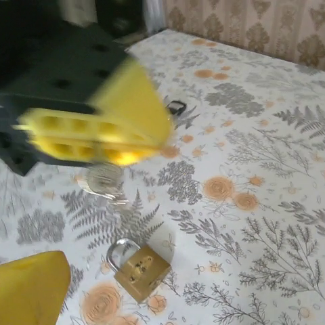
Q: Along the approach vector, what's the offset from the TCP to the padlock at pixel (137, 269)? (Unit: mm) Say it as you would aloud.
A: One hundred thirty-four millimetres
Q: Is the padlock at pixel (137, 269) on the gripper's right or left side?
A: Left
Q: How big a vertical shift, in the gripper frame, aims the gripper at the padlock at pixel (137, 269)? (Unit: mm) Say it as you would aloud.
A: Down by one hundred forty-seven millimetres
